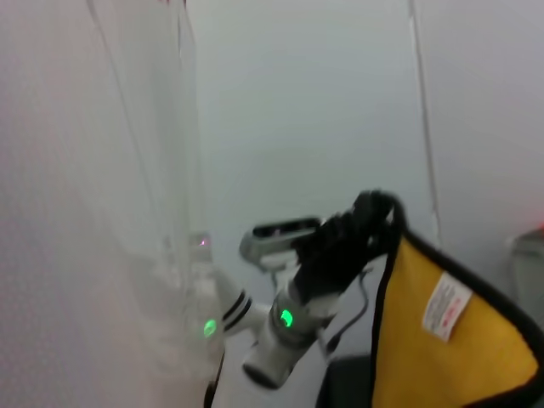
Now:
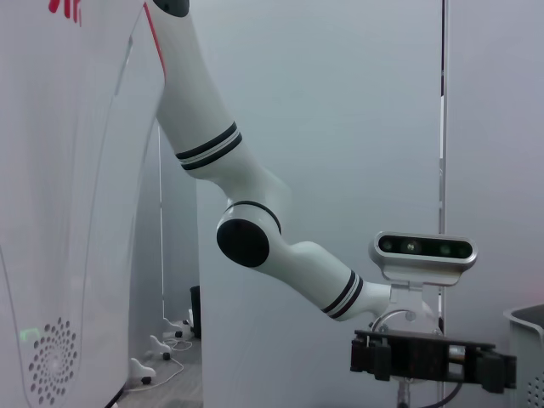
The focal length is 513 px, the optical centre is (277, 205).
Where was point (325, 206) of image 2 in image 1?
[319, 173]
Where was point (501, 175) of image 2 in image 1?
[480, 122]
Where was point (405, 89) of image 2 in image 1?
[383, 51]
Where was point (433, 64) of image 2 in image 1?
[407, 24]
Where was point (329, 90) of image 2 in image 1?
[310, 59]
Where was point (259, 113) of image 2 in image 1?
[243, 89]
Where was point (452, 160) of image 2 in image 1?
[434, 113]
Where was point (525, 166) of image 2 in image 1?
[501, 110]
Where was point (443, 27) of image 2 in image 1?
out of view
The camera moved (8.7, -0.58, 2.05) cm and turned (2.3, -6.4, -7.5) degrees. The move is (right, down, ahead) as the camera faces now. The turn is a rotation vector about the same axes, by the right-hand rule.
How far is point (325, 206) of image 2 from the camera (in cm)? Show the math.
Same point in image 1: (319, 173)
Lens distortion: small
Corrected for the turn = (319, 173) rotated by (-2.3, 6.4, 7.5) degrees = (380, 203)
Disparity in x = 380 − 325 = 55 px
Pixels from centre = 380 − 277 = 103 px
Depth = (focal length × move right − pixels from centre × move ahead) ÷ disparity = (513 × 8.7 − 103 × 2.05) ÷ 55 = (4463.1 − 211.15) ÷ 55 = 4251.95 ÷ 55 = 77.3 cm
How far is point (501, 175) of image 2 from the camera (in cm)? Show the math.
Same point in image 1: (480, 122)
Lens distortion: small
Corrected for the turn = (480, 122) rotated by (-2.3, 6.4, 7.5) degrees = (557, 171)
Disparity in x = 557 − 501 = 56 px
Pixels from centre = 557 − 277 = 280 px
Depth = (focal length × move right − pixels from centre × move ahead) ÷ disparity = (513 × 8.7 − 280 × 2.05) ÷ 56 = (4463.1 − 574) ÷ 56 = 3889.1 ÷ 56 = 69.4 cm
